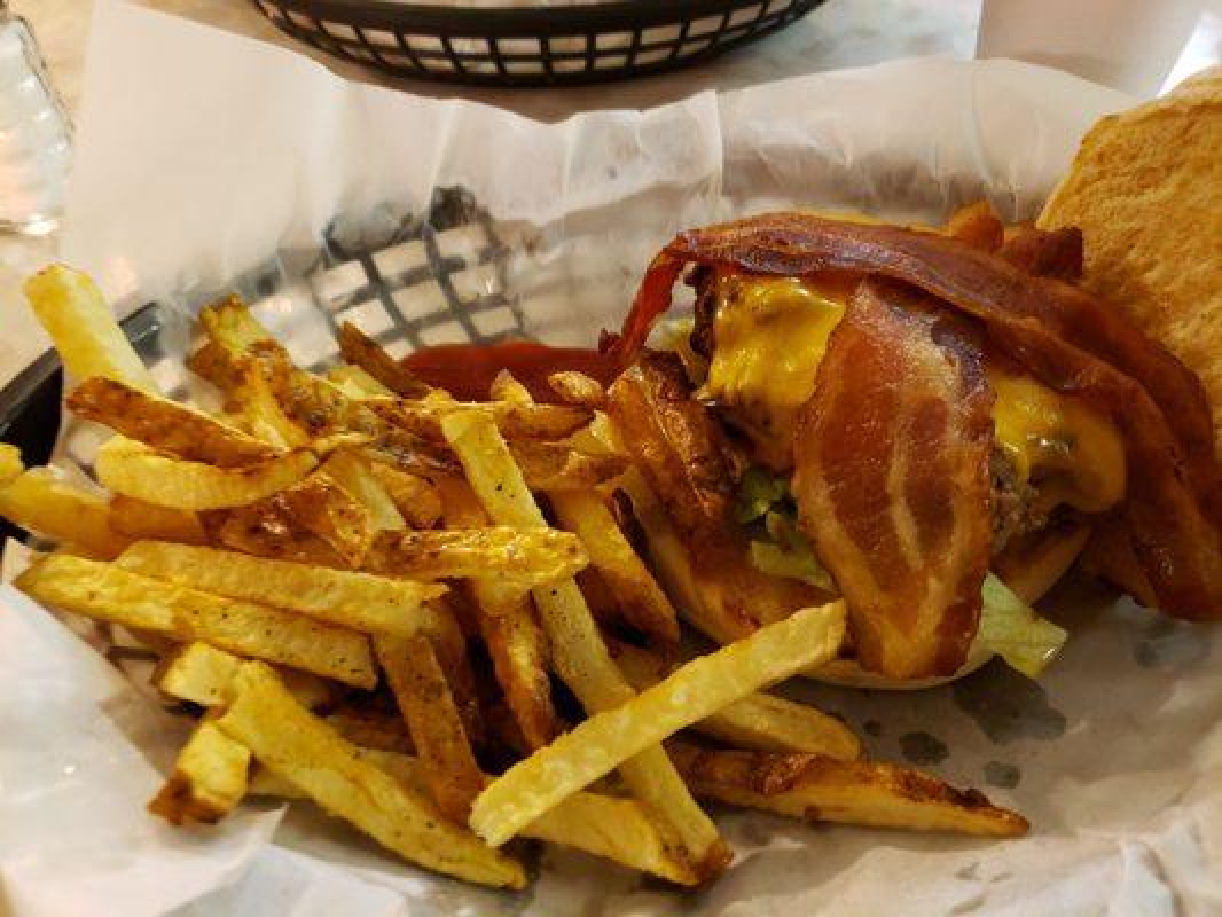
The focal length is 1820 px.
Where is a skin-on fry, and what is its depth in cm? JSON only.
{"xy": [585, 647], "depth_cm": 39.0}
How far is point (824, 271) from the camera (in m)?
0.417
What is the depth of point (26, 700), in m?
0.374
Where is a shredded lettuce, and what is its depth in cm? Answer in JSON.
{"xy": [1016, 631], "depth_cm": 40.7}
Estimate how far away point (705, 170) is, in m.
0.537
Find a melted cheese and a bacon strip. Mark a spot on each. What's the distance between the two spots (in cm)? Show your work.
Melted cheese: at (789, 363), depth ≈ 41.1 cm
Bacon strip: at (899, 477), depth ≈ 39.4 cm
Gap in the image plane ≈ 3.4 cm
Depth gap = 41.1 - 39.4 = 1.7 cm
Total distance = sqrt(gap in the image plane^2 + depth gap^2) = sqrt(3.4^2 + 1.7^2) = 3.8 cm
